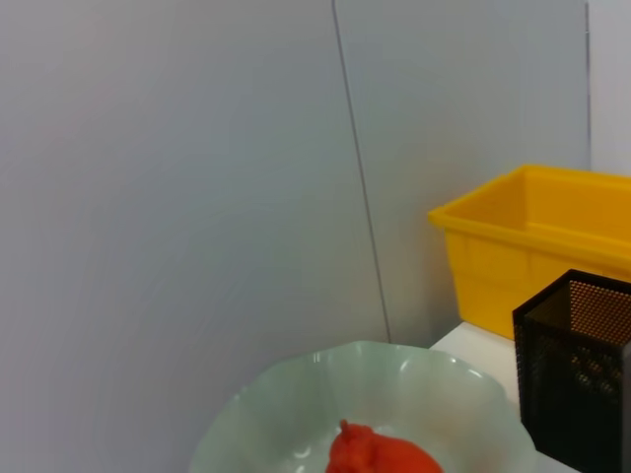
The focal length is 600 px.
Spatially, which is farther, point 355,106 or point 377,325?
point 377,325

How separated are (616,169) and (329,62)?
496 mm

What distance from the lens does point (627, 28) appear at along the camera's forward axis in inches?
27.81

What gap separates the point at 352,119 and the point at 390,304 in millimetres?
181

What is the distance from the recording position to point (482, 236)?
50.1 cm

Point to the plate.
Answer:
(296, 405)

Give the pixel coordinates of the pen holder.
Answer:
[577,365]

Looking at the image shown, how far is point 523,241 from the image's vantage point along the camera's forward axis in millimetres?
468

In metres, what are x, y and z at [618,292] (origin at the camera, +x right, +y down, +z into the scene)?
(0.206, 0.036, 0.403)

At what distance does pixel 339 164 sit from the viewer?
491 millimetres

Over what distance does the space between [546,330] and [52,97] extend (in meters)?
0.320

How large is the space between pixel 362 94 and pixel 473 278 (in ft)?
0.626

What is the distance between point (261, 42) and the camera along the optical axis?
1.380ft

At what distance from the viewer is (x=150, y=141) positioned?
1.240 ft

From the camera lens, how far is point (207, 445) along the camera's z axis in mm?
410

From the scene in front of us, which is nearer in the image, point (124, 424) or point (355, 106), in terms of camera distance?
point (124, 424)

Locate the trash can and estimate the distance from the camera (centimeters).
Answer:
[532, 237], 46.0 centimeters

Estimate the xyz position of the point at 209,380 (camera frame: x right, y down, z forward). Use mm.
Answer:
(-72, 105, 441)

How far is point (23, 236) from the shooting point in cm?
33.8

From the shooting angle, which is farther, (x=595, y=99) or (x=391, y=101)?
(x=595, y=99)
